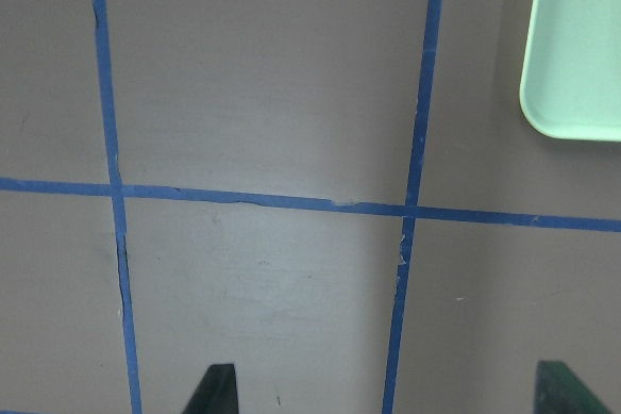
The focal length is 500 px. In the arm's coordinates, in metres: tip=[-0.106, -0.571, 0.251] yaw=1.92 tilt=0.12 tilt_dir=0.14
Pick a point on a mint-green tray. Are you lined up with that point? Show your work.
Mint-green tray: pixel (601, 71)
Where the gripper would land: (377, 202)
Offset right in the picture ≈ 0.162 m
Offset up in the picture ≈ 0.096 m
Picture right, in the arm's axes = (cos(yaw), sin(yaw)) = (cos(1.92), sin(1.92)) = (-0.342, 0.940)
Picture up, in the arm's axes = (-sin(yaw), cos(yaw)) = (-0.940, -0.342)
Move = offset right × picture right + offset up × picture up = 0.162 × (-0.342, 0.940) + 0.096 × (-0.940, -0.342) = (-0.146, 0.119) m
New position = tip + move = (-0.106, -0.571) + (-0.146, 0.119) = (-0.252, -0.452) m
Distance to move = √((-0.146)² + 0.119²) = 0.188 m
Lined up (within 0.02 m)? 0.188 ≥ 0.02, so no
